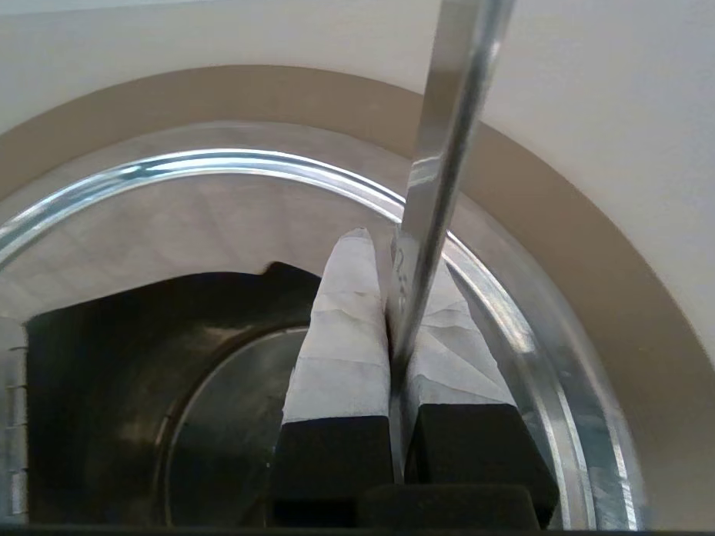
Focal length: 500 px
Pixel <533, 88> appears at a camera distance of 173 mm.
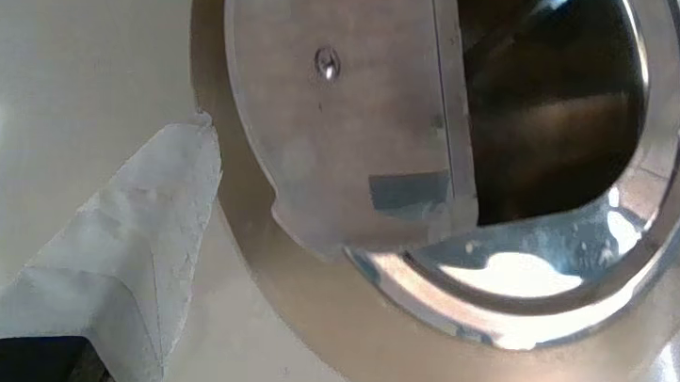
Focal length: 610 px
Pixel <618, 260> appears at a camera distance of 293 mm.
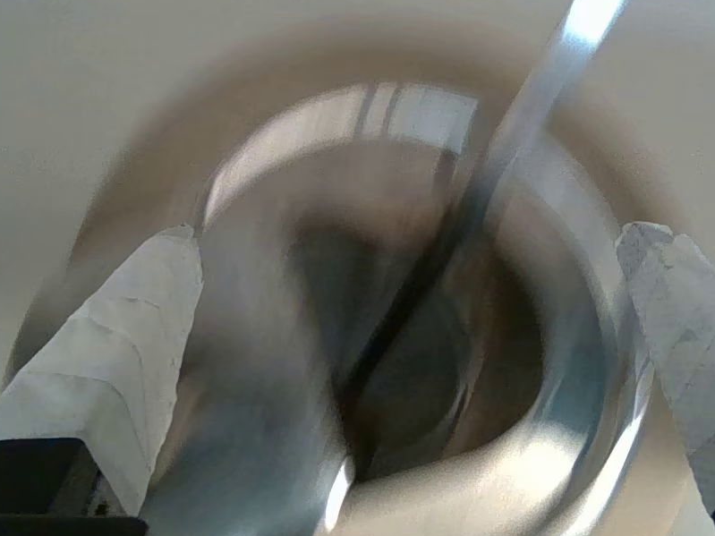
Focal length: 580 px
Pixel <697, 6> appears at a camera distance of 335 mm.
